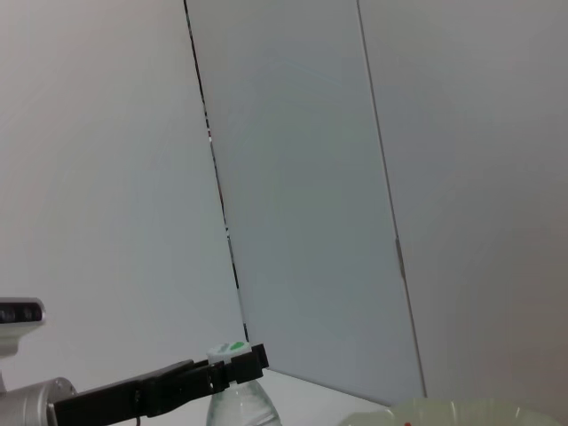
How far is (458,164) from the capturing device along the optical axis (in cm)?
53.7

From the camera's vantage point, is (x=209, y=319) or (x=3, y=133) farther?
(x=209, y=319)

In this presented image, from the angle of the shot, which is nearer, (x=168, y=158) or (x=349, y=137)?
(x=349, y=137)

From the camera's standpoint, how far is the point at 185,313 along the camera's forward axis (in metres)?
0.906

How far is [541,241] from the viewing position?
48.0 centimetres

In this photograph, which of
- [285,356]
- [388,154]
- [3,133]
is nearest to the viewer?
[388,154]

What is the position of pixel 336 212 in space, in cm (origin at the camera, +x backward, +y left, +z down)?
(-70.1, -6.1, -0.3)

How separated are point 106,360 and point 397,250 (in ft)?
1.619

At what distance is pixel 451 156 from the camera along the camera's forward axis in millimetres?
542

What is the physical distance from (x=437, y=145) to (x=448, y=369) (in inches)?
9.62

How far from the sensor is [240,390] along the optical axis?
38.4cm

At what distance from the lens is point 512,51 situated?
0.473 meters

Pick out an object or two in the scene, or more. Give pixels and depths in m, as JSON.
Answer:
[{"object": "bottle", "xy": [237, 401], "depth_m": 0.380}]

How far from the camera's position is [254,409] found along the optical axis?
0.382 metres

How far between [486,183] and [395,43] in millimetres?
181

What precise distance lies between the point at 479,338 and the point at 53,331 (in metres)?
0.594

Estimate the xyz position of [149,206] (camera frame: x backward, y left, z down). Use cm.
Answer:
(-87.9, 23.0, -1.4)

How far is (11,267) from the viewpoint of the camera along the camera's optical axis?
76.8 cm
